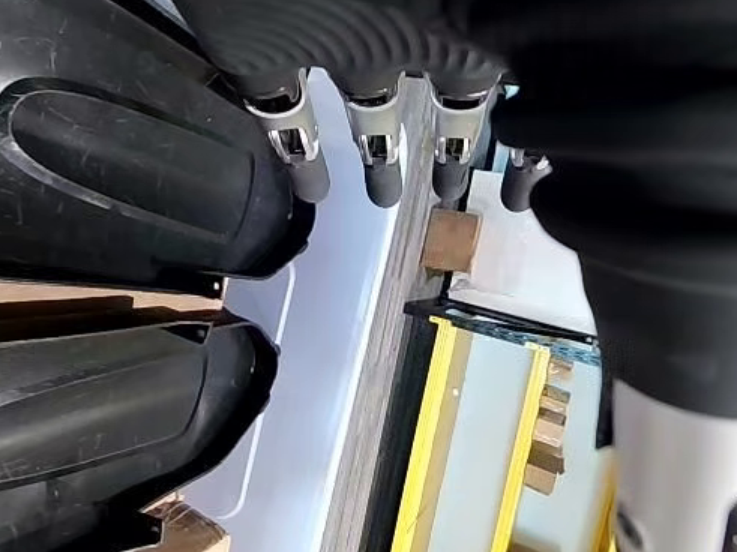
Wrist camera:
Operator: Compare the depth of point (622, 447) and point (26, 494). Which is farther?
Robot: Point (26, 494)
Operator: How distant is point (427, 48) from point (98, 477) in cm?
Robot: 33.0 cm
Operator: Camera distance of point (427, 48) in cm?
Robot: 8.6 cm
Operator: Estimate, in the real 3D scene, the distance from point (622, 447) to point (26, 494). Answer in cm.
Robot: 32.0 cm
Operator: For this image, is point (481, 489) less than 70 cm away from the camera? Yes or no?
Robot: No
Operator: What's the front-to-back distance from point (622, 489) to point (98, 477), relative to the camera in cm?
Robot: 24.1 cm
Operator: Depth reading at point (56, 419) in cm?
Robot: 27.8 cm
